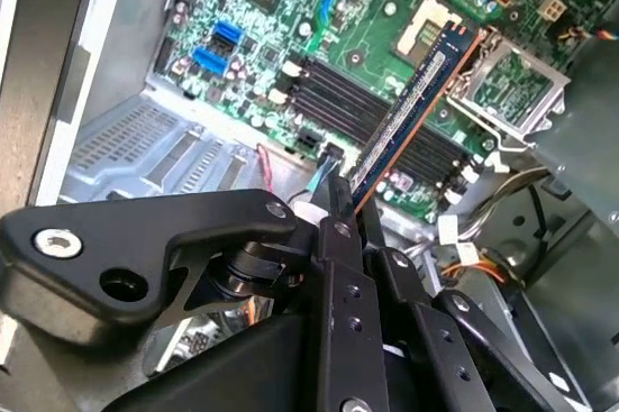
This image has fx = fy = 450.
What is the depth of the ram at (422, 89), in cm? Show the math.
True size ~ 5.9 cm
Edge pixels: (351, 193), (465, 27)
Apparent size = sqrt((465 - 351)**2 + (193 - 27)**2) = 201 px
Distance from the camera = focal length * true size / apparent size = 450 * 5.9 / 201 = 13.2 cm
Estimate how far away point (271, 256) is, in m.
0.10
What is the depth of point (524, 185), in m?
0.34
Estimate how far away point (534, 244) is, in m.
0.39
